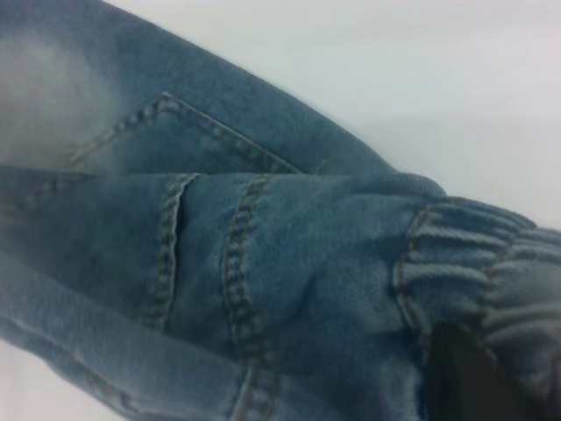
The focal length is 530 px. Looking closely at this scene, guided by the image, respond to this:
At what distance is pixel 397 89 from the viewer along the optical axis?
0.235 metres

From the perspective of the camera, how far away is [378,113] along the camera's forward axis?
23.5 cm

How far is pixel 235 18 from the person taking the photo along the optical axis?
10.56 inches

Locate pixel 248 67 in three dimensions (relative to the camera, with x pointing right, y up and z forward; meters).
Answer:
(-0.013, 0.071, 0.258)

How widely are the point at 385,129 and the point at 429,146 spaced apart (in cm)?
2.0

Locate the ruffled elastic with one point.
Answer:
(473, 281)

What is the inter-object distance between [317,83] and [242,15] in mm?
57

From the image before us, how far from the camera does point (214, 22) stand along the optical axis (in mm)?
270

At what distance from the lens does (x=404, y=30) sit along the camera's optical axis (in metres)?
0.241

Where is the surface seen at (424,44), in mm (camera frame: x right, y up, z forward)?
(65, 75, 236)

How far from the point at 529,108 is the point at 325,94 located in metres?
0.085

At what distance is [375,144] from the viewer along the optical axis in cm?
23.1

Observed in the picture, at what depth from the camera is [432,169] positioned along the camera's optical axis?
221 millimetres

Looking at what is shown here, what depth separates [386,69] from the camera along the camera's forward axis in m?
0.239

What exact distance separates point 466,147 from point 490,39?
5.0 centimetres
